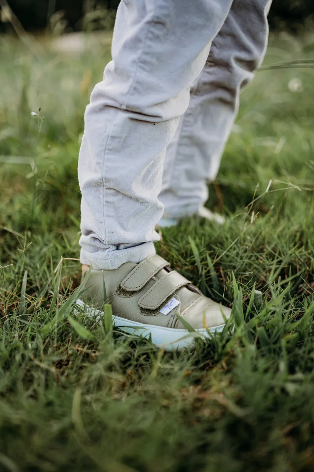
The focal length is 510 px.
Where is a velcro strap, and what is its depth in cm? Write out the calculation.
Location: (143, 273)
Endpoints: (122, 289), (162, 257)
Span in the image = sqrt((162 - 122)^2 + (289 - 257)^2) = 51 px
Real span: about 5.2 cm
Distance from the camera = focal length * real span / span in the image = 510 * 5.2 / 51 = 52.0 cm
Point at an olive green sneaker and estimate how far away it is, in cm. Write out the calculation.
Location: (153, 302)
Endpoints: (86, 283), (223, 323)
Span in the image = sqrt((223 - 86)^2 + (323 - 283)^2) = 143 px
Real span: about 14.5 cm
Distance from the camera = focal length * real span / span in the image = 510 * 14.5 / 143 = 51.7 cm
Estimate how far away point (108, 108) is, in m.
0.474
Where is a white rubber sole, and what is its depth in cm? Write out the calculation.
Location: (155, 332)
Endpoints: (77, 310), (221, 330)
Span in the image = sqrt((221 - 77)^2 + (330 - 310)^2) = 145 px
Real span: about 14.3 cm
Distance from the camera = focal length * real span / span in the image = 510 * 14.3 / 145 = 50.3 cm
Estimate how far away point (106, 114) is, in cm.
47.4
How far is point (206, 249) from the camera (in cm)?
61.5
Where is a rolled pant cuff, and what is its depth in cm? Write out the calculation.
Location: (116, 256)
Endpoints: (80, 262), (155, 250)
Span in the image = sqrt((155 - 80)^2 + (262 - 250)^2) = 76 px
Real span: about 7.7 cm
Distance from the camera = focal length * real span / span in the image = 510 * 7.7 / 76 = 51.7 cm
